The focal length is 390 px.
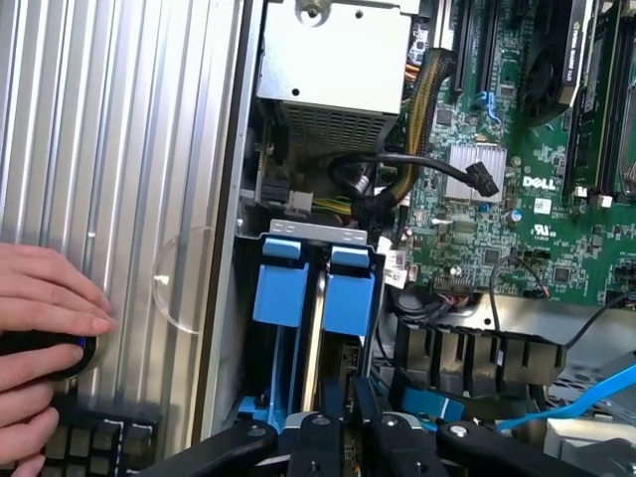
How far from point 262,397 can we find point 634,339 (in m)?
0.321

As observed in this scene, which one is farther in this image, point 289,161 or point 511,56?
point 511,56

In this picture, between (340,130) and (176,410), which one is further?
(176,410)

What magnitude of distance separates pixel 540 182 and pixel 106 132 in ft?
1.214

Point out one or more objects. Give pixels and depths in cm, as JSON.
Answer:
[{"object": "ribbed metal bench", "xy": [129, 150], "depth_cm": 34.2}, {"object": "disk", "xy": [351, 294], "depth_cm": 17.9}, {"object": "keyboard", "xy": [95, 439], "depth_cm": 30.6}]

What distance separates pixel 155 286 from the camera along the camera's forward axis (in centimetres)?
33.9

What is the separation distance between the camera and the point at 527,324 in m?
0.330

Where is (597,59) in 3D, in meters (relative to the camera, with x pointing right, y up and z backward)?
(0.213, 0.140, -0.294)

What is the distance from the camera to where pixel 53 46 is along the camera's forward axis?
0.341 meters

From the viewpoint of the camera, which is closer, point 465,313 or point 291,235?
point 291,235

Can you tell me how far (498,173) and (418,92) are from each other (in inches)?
4.46

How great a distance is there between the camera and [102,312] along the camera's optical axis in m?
0.317

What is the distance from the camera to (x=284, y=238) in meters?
0.179

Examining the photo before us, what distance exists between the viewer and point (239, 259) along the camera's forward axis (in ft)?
0.600

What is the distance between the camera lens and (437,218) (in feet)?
1.033

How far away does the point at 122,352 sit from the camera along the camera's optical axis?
13.44 inches

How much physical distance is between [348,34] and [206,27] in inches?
8.95

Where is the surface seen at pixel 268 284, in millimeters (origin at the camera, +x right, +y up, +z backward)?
(-22, -19, -178)
